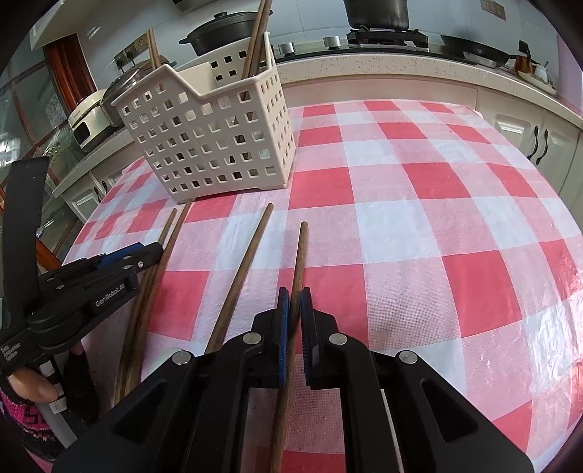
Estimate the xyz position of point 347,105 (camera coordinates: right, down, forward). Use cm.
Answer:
(9.7, -24.0, 34.0)

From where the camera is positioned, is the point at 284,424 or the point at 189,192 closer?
the point at 284,424

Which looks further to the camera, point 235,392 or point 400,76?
point 400,76

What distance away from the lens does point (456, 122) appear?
0.249 m

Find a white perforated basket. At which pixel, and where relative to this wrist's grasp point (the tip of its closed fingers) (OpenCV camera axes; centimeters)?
(218,145), offset (-6.6, -12.0, 4.7)

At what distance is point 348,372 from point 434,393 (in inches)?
1.21

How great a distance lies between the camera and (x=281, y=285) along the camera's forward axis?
0.473 ft

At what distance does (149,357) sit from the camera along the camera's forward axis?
125 millimetres

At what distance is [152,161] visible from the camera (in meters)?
0.192

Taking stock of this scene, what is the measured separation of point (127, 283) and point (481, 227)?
0.831 feet

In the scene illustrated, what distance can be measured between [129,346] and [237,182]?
0.180m

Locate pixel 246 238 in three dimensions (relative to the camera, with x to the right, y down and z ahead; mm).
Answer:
(-38, -2, 179)

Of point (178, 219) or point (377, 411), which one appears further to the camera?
point (178, 219)

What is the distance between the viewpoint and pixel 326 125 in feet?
0.960

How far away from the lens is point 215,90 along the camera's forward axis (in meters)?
0.133

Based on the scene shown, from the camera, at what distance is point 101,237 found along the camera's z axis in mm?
260

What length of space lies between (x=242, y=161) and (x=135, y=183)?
0.313 m

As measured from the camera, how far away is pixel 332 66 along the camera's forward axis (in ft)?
0.981
